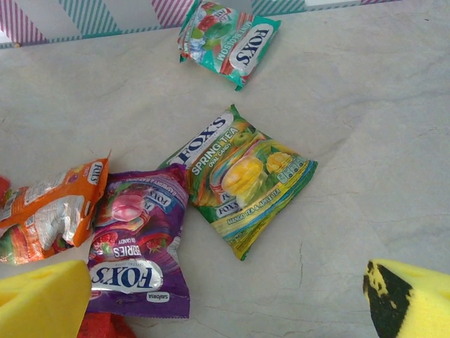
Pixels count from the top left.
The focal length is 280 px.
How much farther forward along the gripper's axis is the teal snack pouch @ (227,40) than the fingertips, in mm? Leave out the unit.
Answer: 375
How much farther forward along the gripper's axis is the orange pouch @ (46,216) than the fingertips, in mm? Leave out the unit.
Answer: 182
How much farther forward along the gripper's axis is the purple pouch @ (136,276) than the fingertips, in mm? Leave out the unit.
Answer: 131
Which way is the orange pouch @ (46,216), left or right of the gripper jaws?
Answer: left
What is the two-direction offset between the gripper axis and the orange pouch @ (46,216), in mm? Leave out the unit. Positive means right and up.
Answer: -198, -109
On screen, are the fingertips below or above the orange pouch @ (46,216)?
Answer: Below
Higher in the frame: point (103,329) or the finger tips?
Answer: The finger tips
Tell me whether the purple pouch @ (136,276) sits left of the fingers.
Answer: Yes
